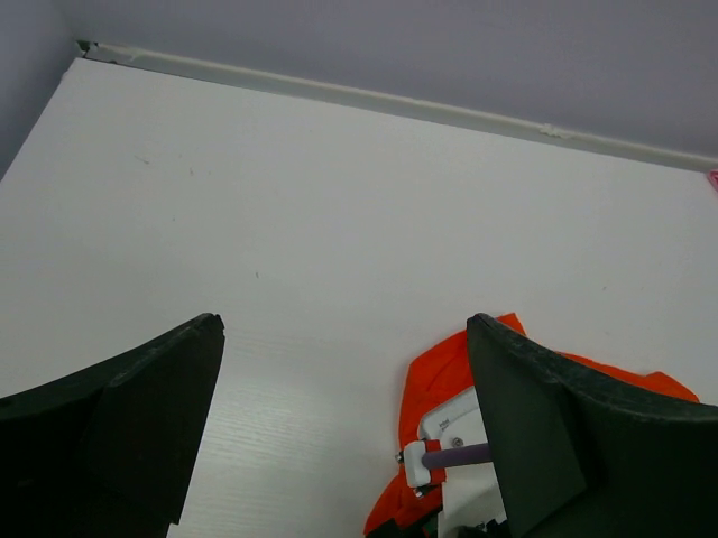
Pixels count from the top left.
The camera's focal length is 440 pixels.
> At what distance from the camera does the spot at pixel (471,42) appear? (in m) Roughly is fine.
around 0.49 metres
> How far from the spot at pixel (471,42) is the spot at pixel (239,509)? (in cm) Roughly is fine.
around 52 centimetres
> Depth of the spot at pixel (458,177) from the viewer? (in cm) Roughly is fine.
around 51 centimetres
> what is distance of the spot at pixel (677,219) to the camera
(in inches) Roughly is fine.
around 20 inches
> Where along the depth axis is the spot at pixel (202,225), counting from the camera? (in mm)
around 448 millimetres
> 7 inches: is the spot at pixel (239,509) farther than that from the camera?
yes
